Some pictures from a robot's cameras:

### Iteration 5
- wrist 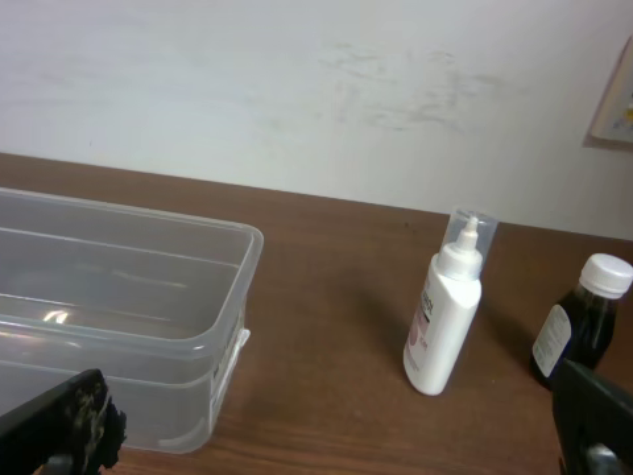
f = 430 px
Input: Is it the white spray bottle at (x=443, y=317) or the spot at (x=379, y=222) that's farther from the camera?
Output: spot at (x=379, y=222)
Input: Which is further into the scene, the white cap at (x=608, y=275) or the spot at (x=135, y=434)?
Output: white cap at (x=608, y=275)
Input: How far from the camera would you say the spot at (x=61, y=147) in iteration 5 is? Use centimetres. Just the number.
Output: 62.4
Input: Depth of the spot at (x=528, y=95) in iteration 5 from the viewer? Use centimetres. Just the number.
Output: 54.1

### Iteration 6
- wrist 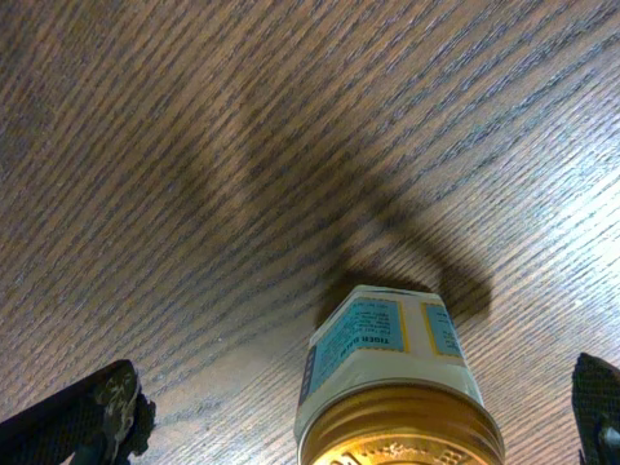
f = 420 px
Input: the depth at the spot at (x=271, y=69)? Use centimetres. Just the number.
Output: 9.8
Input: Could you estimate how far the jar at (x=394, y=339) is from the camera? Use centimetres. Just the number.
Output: 8.7
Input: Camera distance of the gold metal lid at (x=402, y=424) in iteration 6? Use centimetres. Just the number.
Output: 6.9
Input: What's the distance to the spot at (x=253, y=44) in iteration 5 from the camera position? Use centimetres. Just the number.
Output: 54.5

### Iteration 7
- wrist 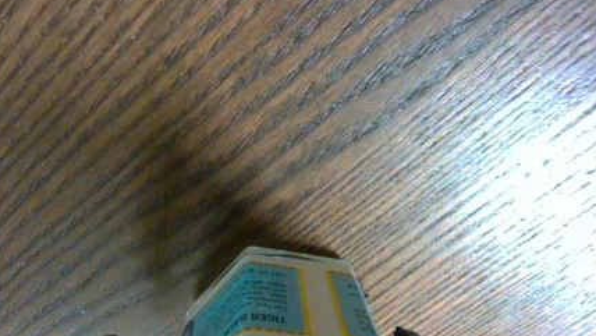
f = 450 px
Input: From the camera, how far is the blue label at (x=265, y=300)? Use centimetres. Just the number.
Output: 7.7
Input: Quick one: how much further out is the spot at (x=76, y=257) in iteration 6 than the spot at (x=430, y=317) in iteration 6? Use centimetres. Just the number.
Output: 2.3
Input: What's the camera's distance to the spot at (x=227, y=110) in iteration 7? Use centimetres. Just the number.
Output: 9.0
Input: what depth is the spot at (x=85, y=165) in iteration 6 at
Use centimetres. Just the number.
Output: 11.1
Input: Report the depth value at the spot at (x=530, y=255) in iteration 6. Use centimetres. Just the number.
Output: 10.7
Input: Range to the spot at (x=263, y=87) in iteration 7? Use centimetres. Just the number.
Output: 8.9
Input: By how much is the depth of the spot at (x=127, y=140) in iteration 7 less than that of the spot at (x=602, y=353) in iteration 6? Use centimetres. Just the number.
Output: 2.5
